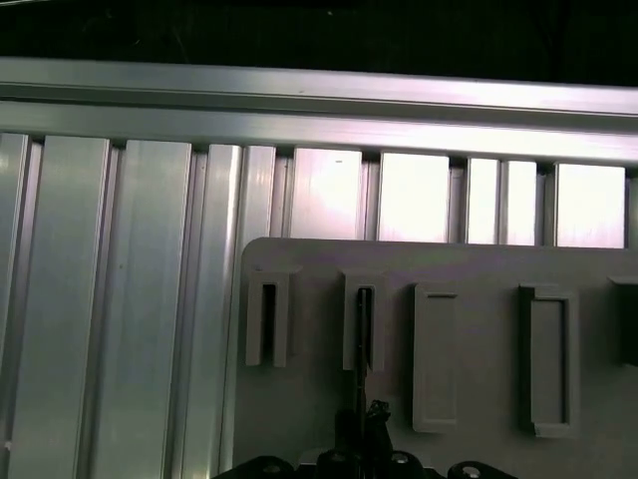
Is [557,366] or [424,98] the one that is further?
[424,98]

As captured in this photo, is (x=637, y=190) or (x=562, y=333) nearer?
(x=562, y=333)

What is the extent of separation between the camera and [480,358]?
0.168 m

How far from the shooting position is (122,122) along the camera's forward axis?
0.180 metres

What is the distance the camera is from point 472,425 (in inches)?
6.59

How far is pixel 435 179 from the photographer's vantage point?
177 millimetres

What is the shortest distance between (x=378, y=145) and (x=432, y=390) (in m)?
0.107

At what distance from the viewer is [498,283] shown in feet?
0.556

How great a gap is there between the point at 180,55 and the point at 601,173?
1.027m

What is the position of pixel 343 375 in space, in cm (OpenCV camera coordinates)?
(1.1, 5.6, 16.8)

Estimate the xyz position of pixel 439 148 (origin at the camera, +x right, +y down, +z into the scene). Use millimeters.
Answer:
(55, -44, 178)

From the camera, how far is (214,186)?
178 millimetres

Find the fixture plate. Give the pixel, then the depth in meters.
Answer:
[469, 270], 0.170 meters

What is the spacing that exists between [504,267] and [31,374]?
21.4 centimetres

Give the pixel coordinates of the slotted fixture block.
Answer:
[349,300]

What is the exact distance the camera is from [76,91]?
18.2cm

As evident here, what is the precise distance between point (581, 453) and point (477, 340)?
6.5cm

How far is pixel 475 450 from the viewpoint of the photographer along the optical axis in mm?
167
